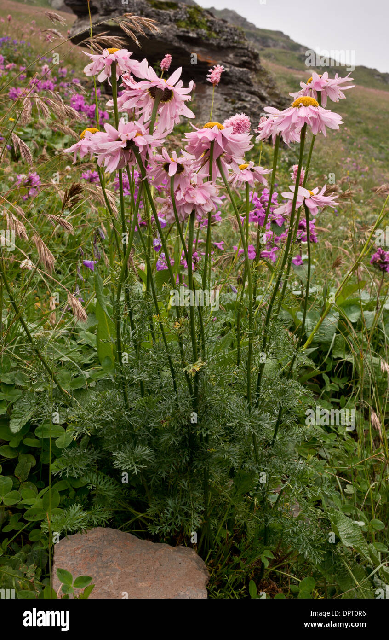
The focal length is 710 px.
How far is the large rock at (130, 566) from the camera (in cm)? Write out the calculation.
Opposite edges: (52, 566), (206, 566)
Real size ≈ 13.1 cm
Apparent size = 206 − 52 = 154 px
Depth = focal length × real size / apparent size = 710 × 13.1 / 154 = 60.4 cm
